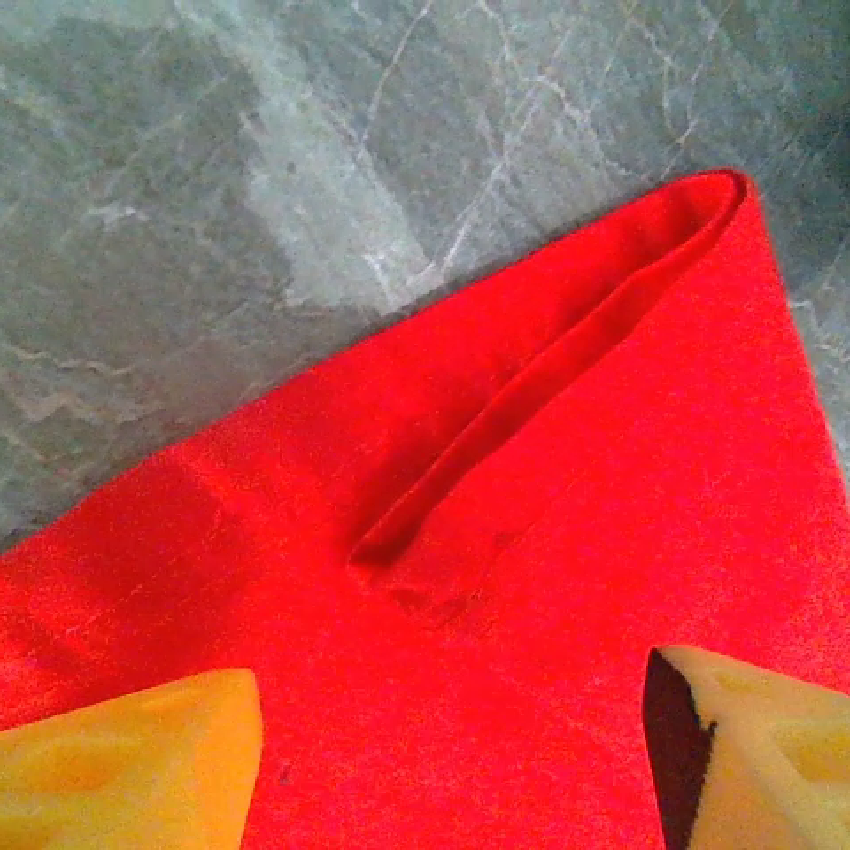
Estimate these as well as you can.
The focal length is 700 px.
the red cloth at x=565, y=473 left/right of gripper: right
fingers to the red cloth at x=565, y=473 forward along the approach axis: 0.029 meters
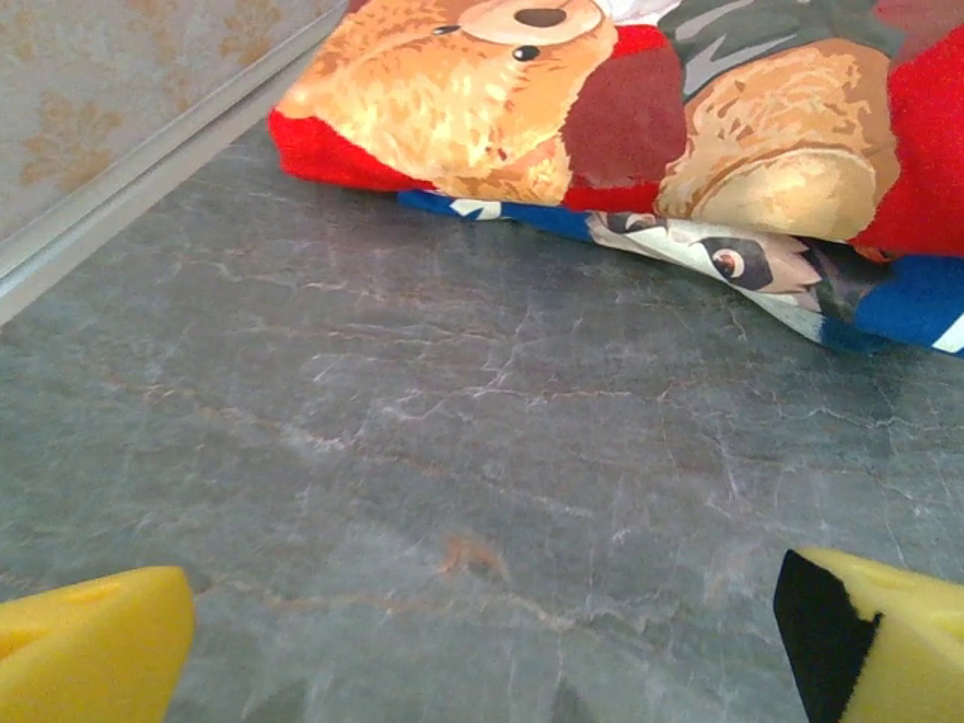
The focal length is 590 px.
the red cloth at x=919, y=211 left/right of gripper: right
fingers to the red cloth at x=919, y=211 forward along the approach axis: 0.086 meters
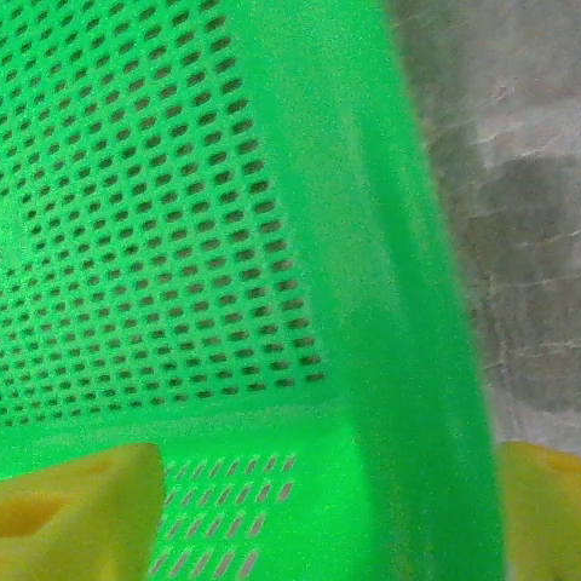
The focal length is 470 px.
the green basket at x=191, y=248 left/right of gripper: left
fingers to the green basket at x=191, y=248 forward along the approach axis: 0.093 meters
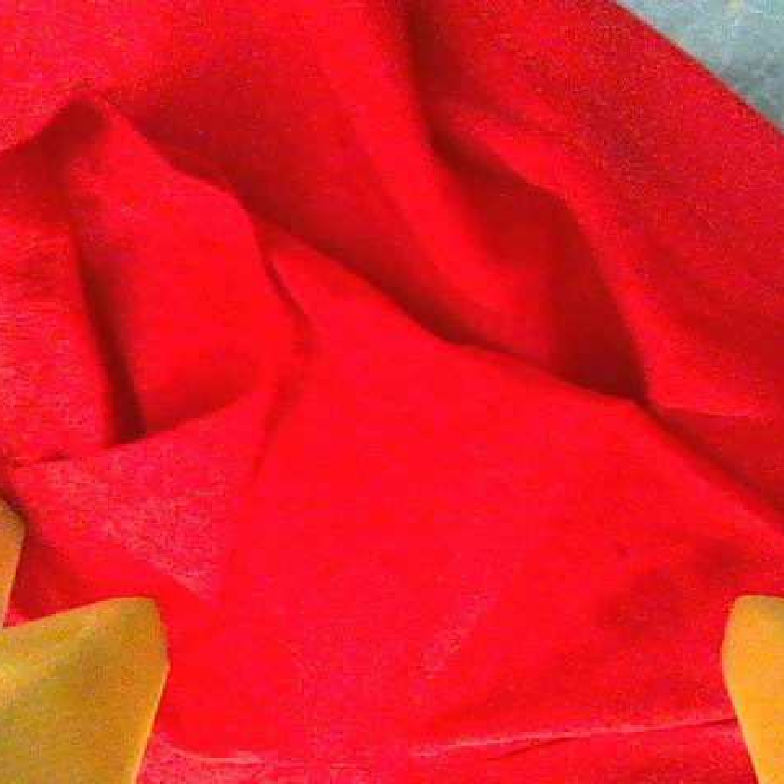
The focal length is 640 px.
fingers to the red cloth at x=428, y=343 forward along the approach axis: 0.050 meters
